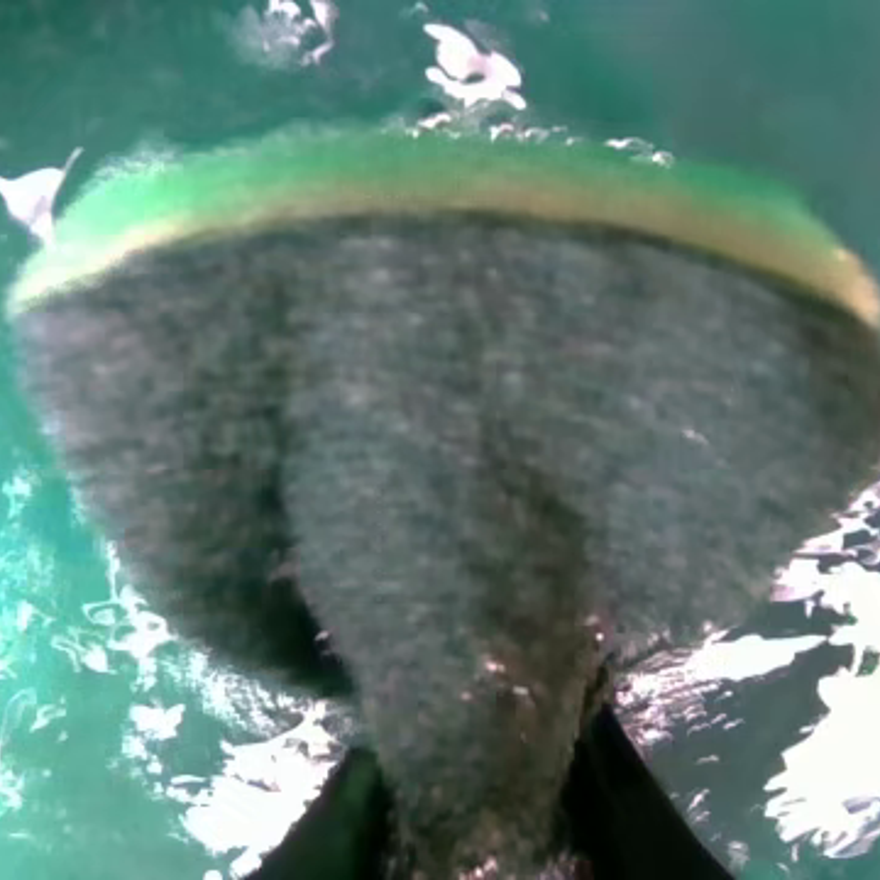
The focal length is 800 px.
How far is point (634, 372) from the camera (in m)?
0.07
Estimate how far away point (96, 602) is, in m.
0.08
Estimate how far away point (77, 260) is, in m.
0.06
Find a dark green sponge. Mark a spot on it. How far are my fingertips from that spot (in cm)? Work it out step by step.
Where the fingertips would meet: at (489, 723), depth ≈ 9.5 cm
Dark green sponge: at (465, 387), depth ≈ 7.0 cm
Forward = object depth - fingertip depth = 7.0 - 9.5 = -2.5 cm
Right of the fingertips ≈ -0.2 cm
Down from the fingertips ≈ -3.9 cm
Straight-line distance = √(forward² + right² + down²) = √((-2.5)² + (-0.2)² + (-3.9)²) = 4.6 cm
